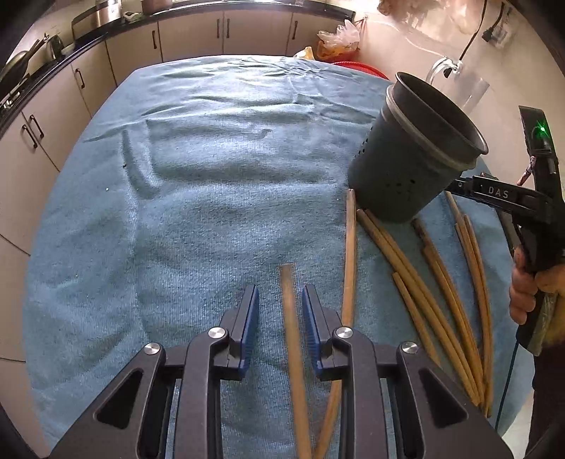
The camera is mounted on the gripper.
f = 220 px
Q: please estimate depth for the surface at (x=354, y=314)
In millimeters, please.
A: 132
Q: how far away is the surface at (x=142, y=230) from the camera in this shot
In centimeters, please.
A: 13.3
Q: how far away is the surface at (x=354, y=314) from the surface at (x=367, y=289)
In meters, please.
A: 0.021
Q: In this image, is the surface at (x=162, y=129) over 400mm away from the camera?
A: no
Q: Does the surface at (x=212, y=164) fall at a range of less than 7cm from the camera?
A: no
